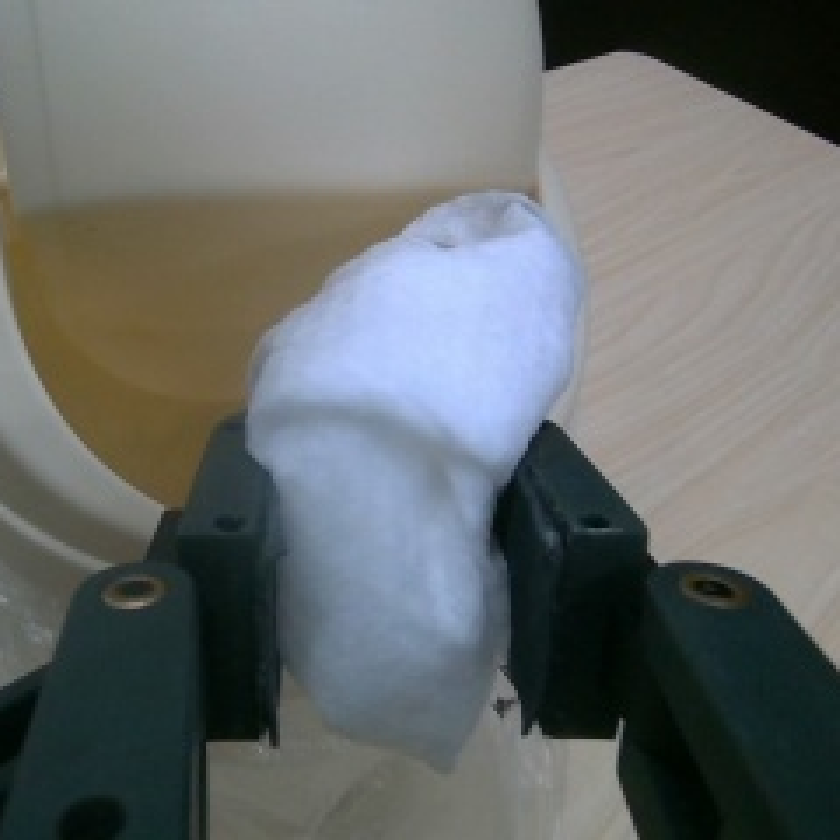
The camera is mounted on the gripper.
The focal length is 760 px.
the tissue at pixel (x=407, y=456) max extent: 6.8 centimeters
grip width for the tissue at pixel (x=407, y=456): 3.1 centimeters
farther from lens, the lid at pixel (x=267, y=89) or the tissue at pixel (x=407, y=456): The lid
